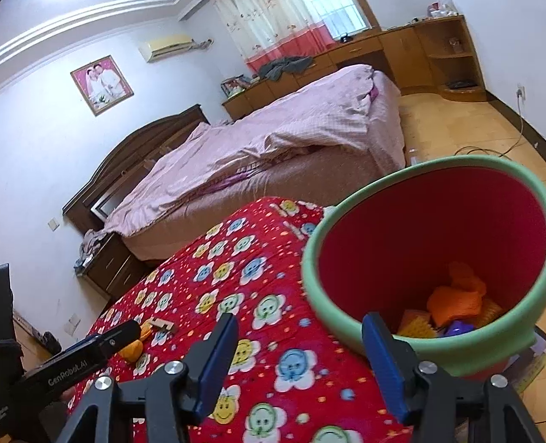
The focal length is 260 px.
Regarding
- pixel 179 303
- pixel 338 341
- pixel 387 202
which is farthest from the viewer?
pixel 179 303

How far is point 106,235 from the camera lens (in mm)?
1750

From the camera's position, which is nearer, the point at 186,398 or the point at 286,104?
the point at 186,398

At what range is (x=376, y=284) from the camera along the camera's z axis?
321 mm

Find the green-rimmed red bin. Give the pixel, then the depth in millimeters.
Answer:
(425, 351), 117 millimeters

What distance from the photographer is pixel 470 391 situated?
50 mm

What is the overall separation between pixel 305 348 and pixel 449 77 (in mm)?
2755

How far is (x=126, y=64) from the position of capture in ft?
7.50

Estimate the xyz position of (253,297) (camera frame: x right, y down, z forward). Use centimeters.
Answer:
(-2.1, 8.0, 26.7)

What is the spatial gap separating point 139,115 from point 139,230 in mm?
1639

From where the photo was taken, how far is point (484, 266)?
0.26 metres

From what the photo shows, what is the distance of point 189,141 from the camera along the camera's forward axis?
8.711 feet

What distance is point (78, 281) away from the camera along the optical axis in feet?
5.59

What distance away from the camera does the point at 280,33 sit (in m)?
2.80

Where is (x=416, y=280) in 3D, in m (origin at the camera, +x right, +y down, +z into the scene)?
(0.213, 0.085, 0.336)

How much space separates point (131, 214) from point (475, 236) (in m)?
2.03

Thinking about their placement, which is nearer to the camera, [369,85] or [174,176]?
[369,85]

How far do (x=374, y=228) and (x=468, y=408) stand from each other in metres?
0.27
